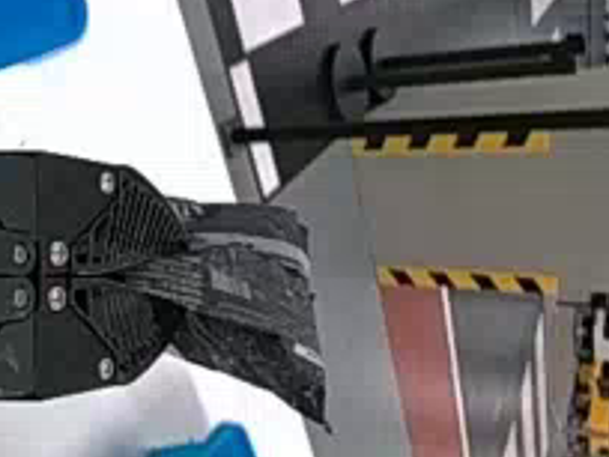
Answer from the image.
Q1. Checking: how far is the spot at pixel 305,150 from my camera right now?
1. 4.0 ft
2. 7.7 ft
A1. 2

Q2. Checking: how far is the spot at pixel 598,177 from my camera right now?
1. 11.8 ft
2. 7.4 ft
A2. 2

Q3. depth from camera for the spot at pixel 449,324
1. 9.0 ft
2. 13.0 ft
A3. 2

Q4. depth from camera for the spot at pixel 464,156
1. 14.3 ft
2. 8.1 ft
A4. 2

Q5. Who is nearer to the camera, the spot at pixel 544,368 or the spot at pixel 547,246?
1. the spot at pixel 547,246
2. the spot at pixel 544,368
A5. 1

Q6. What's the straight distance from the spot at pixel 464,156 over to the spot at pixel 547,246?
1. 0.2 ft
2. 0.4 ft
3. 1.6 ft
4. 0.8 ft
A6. 3

